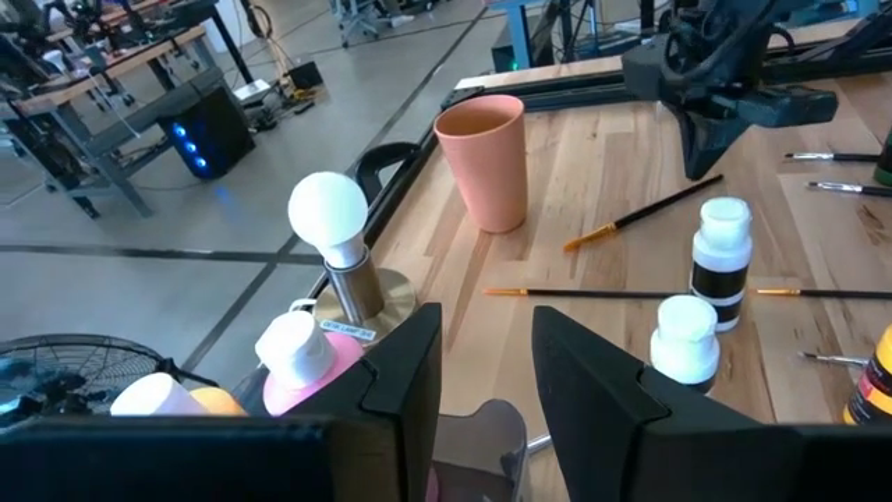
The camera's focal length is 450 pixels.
Query: I need the length of the orange cup at (485,159). (in centimetres) Leave out the unit.
Result: 13.5
Query: Measure the white ball at (331,211) to the brush at (640,214), straight line. (in centimetres) Leave out the unit.
Result: 29.4
Query: Distance of the pink bottle at (297,359) from the lens, in centimetres? Leave out the unit.
Result: 19.2
Query: Can you estimate how wide the orange cup at (485,159) actually is, in centimetres? Leave out the unit.
Result: 7.2
Query: Depth of the white ball at (331,211) from the viewer, in centimetres? Leave out the unit.
Result: 32.9
Query: Calculate the distance from the orange cup at (485,159) to the pink bottle at (297,359). (in centimetres) Leave out the unit.
Result: 27.3
